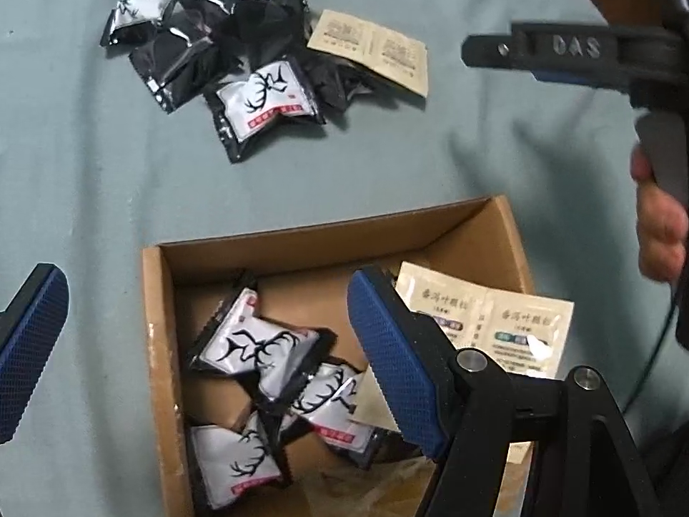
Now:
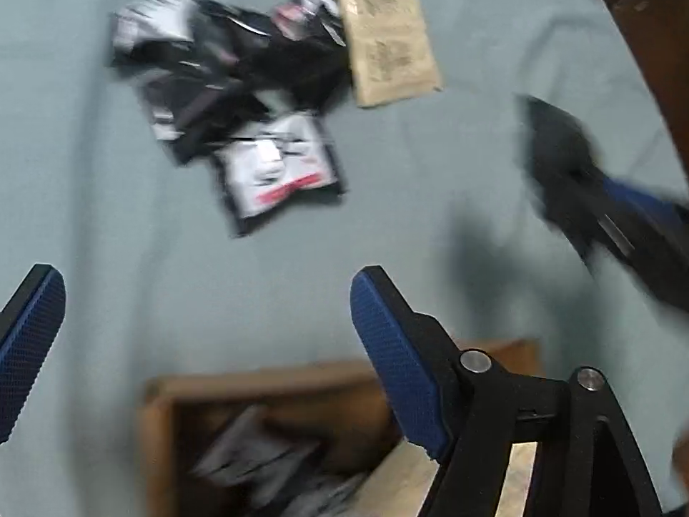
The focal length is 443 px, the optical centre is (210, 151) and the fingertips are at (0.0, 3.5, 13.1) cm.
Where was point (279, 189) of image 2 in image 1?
[264, 114]
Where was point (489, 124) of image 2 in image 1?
[438, 59]
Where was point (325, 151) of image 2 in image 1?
[301, 90]
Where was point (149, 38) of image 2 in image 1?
[133, 21]
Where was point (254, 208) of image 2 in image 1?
[246, 132]
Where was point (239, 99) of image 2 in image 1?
[216, 55]
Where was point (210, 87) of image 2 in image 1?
[191, 47]
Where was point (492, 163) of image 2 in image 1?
[449, 88]
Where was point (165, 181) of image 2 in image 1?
[156, 126]
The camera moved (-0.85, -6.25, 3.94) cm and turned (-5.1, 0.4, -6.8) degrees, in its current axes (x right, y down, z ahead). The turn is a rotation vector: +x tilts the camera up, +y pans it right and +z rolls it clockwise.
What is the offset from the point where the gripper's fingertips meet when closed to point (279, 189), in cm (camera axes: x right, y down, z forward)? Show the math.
In image 1: (264, 114)
Lens distortion: small
Corrected for the turn = (264, 114) rotated by (5.1, -0.4, 6.8) degrees = (268, 81)
Parallax in y = 81 - 189 = -108 px
Pixels from centre = 81 - 151 = -70 px
Depth = (focal length * move down - pixels from centre * move ahead) / parallax = (443 * (-6.25) - (-70) * 3.94) / (-108) = (-2768.75 - (-275.8)) / (-108) = -2492.95 / (-108) = 23.1 cm
Right of the camera = (x - centre x) * depth / focal length = (279 - 210) * 23.1 / 443 = 3.6 cm
Down from the camera = (y - centre y) * depth / focal length = (189 - 151) * 23.1 / 443 = 2.0 cm
Offset = (right, down, depth) - fingertips = (3.6, 2.0, 23.1) - (0.0, 3.5, 13.1) = (3.6, -1.5, 10.0) cm
Between the fingers? no
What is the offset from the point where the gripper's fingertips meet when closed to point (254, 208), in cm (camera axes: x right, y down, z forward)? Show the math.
In image 1: (246, 132)
Lens distortion: small
Corrected for the turn = (246, 132) rotated by (5.1, -0.4, 6.8) degrees = (248, 97)
Parallax in y = 97 - 208 = -111 px
Pixels from centre = 97 - 151 = -54 px
Depth = (focal length * move down - pixels from centre * move ahead) / parallax = (443 * (-6.25) - (-54) * 3.94) / (-111) = (-2768.75 - (-212.76)) / (-111) = -2555.99 / (-111) = 23.0 cm
Right of the camera = (x - centre x) * depth / focal length = (254 - 210) * 23.0 / 443 = 2.3 cm
Down from the camera = (y - centre y) * depth / focal length = (208 - 151) * 23.0 / 443 = 3.0 cm
Offset = (right, down, depth) - fingertips = (2.3, 3.0, 23.0) - (0.0, 3.5, 13.1) = (2.3, -0.5, 9.9) cm
Between the fingers? no
